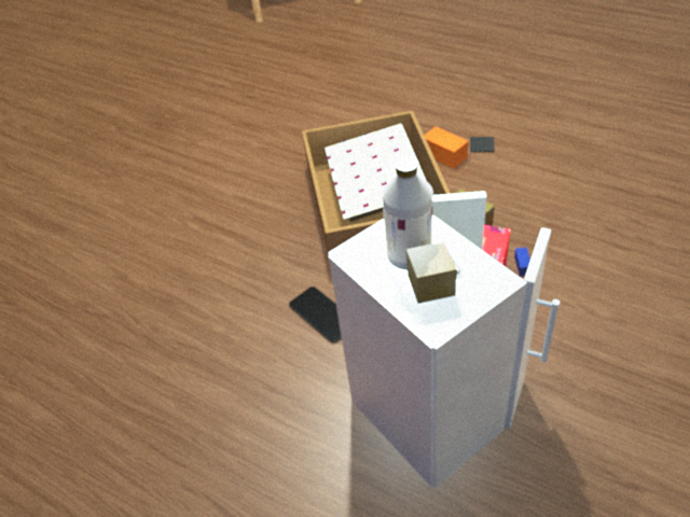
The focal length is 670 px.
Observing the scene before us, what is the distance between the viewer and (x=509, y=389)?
114.2cm

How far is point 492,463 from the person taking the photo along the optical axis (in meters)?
1.20

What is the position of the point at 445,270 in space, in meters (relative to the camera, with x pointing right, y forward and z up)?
(0.136, 0.900, -0.017)

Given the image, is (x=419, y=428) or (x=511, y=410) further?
(x=511, y=410)

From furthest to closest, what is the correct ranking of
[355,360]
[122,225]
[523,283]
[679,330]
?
[122,225] → [679,330] → [355,360] → [523,283]

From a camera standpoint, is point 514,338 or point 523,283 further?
point 514,338

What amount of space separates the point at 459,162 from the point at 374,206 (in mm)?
359

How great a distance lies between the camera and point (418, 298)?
928 millimetres

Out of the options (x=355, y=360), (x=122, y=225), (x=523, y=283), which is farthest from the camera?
(x=122, y=225)

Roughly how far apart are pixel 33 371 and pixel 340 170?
0.84m

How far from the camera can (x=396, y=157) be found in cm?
166.3

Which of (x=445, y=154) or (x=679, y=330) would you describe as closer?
(x=679, y=330)

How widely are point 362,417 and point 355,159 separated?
2.271 ft

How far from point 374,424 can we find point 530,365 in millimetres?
338

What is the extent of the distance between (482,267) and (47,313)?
1.07 m

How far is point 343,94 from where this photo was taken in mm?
2082

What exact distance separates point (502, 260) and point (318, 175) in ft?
2.21

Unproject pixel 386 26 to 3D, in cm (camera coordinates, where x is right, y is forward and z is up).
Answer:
(14.7, 235.8, 82.1)

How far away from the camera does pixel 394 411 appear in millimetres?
1140

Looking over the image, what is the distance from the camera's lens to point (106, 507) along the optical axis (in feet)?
3.98

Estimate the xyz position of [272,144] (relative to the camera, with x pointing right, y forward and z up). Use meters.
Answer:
(-0.211, 1.933, 0.329)

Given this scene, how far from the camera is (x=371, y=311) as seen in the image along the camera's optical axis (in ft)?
3.25

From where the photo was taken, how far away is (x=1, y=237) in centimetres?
176.0
